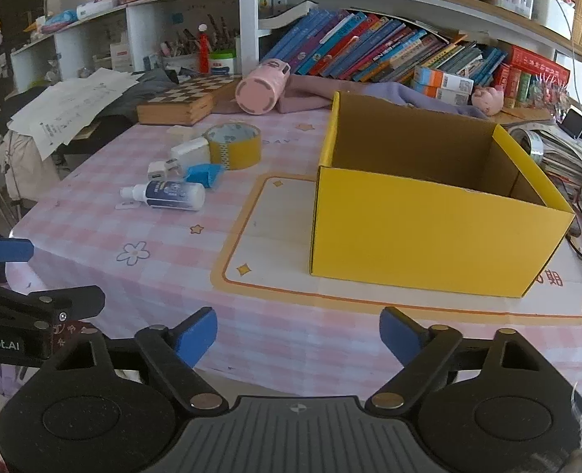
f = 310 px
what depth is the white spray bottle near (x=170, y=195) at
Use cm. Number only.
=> 35.1
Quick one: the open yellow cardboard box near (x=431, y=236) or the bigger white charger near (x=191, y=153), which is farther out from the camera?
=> bigger white charger
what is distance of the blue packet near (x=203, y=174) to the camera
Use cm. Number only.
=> 39.3
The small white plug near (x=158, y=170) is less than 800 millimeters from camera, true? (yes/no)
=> Yes
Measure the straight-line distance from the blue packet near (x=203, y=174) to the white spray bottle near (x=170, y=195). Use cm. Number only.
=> 6.1
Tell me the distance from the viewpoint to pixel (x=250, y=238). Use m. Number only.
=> 0.335
